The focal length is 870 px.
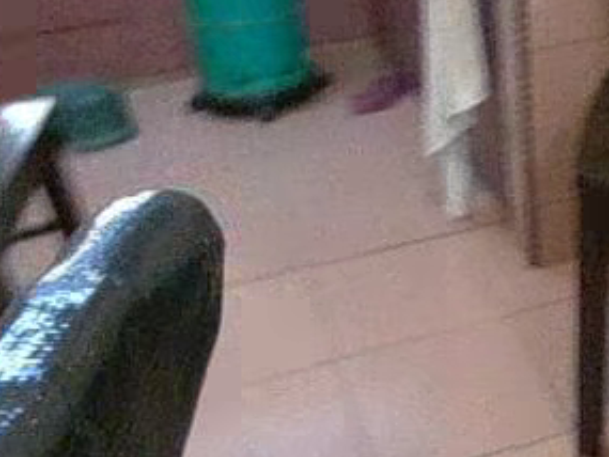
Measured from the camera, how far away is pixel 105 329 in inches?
2.92

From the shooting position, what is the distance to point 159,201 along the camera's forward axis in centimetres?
9.6

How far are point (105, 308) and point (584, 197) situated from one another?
0.90m

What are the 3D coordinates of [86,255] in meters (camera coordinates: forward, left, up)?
(0.085, 0.020, -0.002)

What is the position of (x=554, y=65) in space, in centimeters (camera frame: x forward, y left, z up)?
(127.9, -38.1, 25.0)

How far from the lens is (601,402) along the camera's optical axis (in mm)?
1090

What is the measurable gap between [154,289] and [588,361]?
1051 mm

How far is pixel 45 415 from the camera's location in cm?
6.6

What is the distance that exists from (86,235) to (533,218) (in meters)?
1.40

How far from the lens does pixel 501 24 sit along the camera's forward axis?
1308 mm

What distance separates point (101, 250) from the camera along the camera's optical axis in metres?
0.09

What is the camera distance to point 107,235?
88mm

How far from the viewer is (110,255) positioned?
8.4cm
